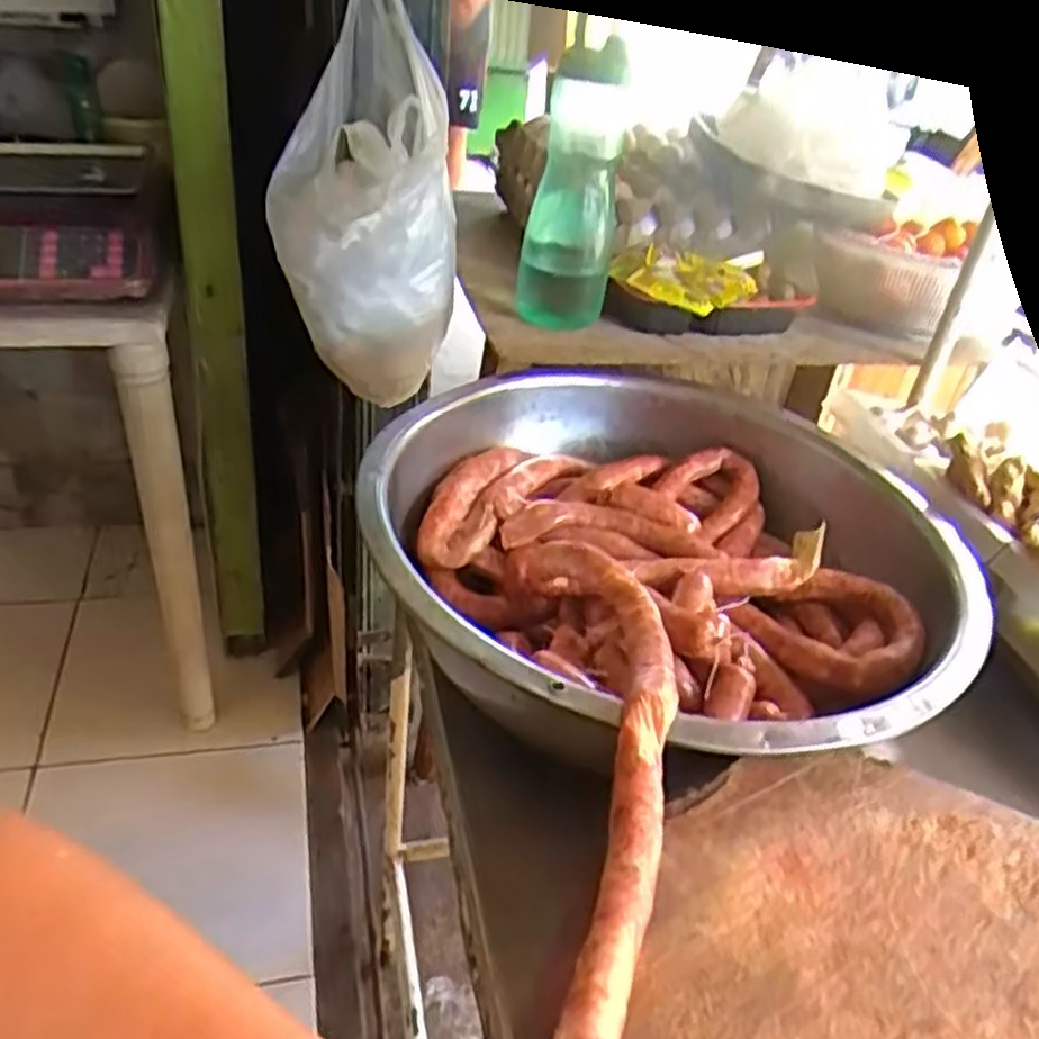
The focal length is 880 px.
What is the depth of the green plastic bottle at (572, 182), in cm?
88.8
